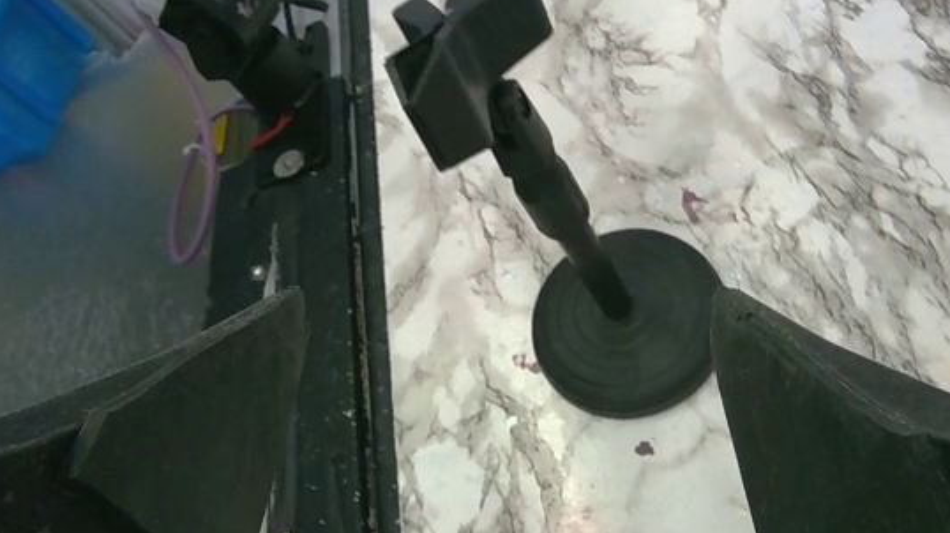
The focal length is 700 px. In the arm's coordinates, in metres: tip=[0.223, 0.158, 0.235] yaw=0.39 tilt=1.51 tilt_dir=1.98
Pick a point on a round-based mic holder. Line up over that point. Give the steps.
Round-based mic holder: pixel (622, 313)
Spot straight below the gripper: (686, 529)
Offset right in the image ≈ -0.016 m
Offset up in the image ≈ 0.104 m
Image right, in the arm's axes = (cos(yaw), sin(yaw)) = (cos(0.39), sin(0.39)) = (0.925, 0.380)
Image up, in the arm's axes = (-sin(yaw), cos(yaw)) = (-0.380, 0.925)
Move = offset right × image right + offset up × image up = -0.016 × (0.925, 0.380) + 0.104 × (-0.380, 0.925) = (-0.054, 0.090) m
Target = tip + move = (0.223, 0.158) + (-0.054, 0.090) = (0.169, 0.248) m
Distance to move = √((-0.054)² + 0.090²) = 0.105 m
Already lined up (within 0.02 m)? 0.105 ≥ 0.02, so no
